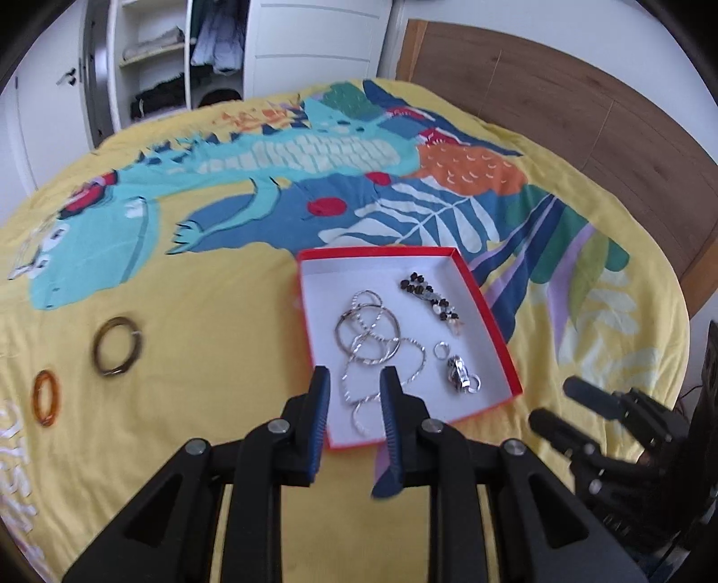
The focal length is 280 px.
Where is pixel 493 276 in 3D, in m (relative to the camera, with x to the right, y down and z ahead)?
(0.195, -0.036, 0.355)

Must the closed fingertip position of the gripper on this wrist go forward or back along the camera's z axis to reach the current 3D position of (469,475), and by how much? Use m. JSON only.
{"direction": "back", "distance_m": 0.075}

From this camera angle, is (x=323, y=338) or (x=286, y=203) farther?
(x=286, y=203)

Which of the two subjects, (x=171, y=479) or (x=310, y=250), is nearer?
(x=171, y=479)

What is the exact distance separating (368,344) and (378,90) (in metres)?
0.885

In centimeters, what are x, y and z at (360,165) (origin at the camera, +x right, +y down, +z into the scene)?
(1.0, -28.3, 52.0)

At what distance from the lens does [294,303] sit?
0.296m

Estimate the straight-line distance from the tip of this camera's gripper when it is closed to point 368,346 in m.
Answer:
0.156

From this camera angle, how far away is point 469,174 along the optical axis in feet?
1.616

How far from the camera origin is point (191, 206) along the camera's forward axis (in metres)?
0.379

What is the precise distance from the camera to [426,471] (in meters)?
0.064

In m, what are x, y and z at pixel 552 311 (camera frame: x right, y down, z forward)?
(0.293, 0.013, 0.336)

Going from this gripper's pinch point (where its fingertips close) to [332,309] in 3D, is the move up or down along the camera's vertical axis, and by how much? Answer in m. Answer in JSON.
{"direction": "up", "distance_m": 0.027}

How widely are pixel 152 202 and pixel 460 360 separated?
21.74 inches

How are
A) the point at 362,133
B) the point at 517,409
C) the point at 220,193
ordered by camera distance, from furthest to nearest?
the point at 362,133, the point at 220,193, the point at 517,409

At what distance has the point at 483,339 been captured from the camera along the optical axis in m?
0.297

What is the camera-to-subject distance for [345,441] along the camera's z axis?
0.226 m

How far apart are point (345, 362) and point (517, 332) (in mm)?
222

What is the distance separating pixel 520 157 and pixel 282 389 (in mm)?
641

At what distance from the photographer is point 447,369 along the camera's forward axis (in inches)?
11.16

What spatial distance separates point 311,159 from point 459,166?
31.2cm

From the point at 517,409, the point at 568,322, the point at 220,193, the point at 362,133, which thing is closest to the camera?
the point at 517,409

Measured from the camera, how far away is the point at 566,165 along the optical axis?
1.461 ft

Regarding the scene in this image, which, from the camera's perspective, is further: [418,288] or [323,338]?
[418,288]

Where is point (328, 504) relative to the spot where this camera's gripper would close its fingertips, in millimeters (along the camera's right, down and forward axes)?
(-23, 135, 55)

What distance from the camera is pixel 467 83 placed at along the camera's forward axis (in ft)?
2.490

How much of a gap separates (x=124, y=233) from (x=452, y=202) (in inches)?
22.95
